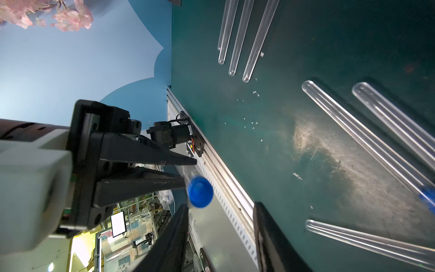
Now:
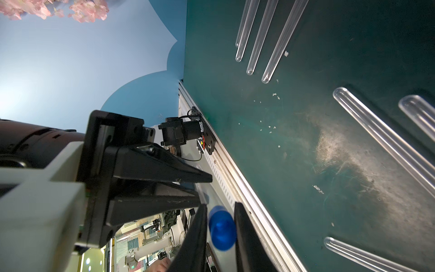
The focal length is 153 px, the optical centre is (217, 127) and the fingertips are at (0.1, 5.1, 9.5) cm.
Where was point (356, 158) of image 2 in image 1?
[325, 142]
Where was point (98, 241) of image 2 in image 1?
[86, 222]
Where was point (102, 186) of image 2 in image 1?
[89, 168]
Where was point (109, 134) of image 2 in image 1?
[95, 122]
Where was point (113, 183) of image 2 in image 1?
[99, 167]
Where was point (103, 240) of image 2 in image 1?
[91, 222]
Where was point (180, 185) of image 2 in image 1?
[167, 172]
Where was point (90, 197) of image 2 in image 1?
[77, 181]
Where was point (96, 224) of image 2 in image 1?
[83, 206]
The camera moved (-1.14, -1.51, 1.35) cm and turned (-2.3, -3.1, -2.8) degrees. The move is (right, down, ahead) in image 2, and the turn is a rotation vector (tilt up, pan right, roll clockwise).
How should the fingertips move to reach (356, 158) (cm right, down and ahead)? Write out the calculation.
Same point in image 1: (325, 142)
Lens distortion: small
With the camera's turn undone = (325, 142) rotated by (2.3, 3.1, 2.8) degrees = (337, 142)
Shift in x = 337 - 356 = -19 px
Pixels from centre = 337 - 217 = 120 px
Depth = (focal length * move right - pixels from centre * move ahead) / shift = (153 * (-1.14) - 120 * 1.35) / (-19) = (-174.42 - 162) / (-19) = -336.42 / (-19) = 17.7 cm
Right of the camera ~ 16.2 cm
Down from the camera ~ 3.4 cm
Offset = (right, down, depth) - fingertips = (16.2, 3.4, 17.7) - (0.1, 5.1, 9.5) = (16.1, -1.7, 8.2) cm
Between the fingers? no
